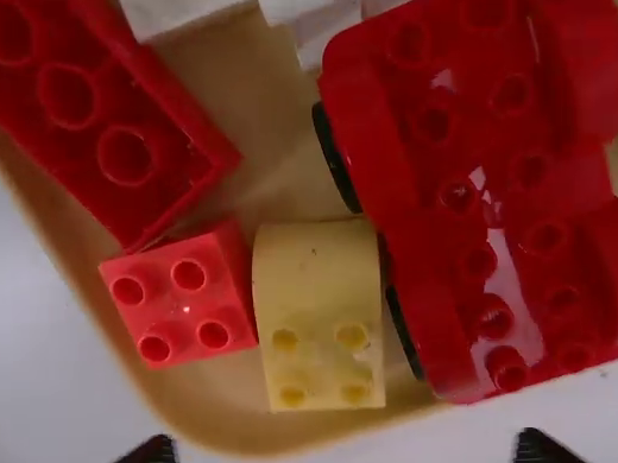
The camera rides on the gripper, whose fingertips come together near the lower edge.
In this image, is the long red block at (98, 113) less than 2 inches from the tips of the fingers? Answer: no
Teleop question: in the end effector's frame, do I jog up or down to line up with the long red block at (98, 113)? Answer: up
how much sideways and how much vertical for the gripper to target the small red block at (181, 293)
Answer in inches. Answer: left by 1.7 inches, up by 0.7 inches
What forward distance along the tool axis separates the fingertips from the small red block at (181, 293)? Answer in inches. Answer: 1.5 inches
